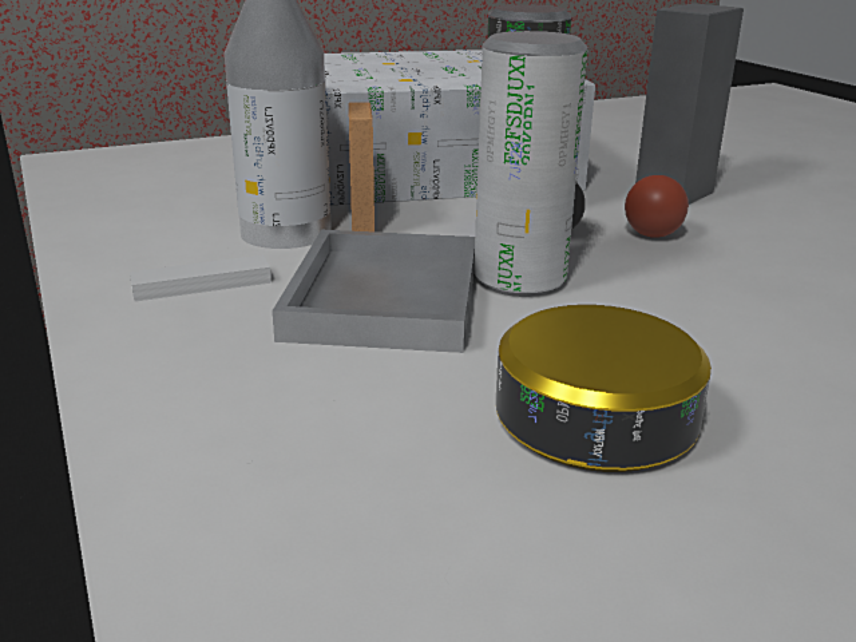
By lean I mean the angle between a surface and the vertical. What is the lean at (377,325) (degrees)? 0
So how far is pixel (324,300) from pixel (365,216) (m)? 0.106
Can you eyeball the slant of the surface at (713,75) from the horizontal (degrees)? 90
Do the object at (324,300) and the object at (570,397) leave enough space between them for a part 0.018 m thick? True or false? True
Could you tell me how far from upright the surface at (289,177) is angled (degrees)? 0
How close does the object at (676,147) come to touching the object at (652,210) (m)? 0.043
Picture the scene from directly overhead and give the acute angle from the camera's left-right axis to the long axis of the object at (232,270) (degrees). 21
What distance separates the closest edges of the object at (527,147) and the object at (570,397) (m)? 0.077
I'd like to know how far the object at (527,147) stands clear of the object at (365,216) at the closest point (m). 0.080
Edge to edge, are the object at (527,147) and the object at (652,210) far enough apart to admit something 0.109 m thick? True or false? False
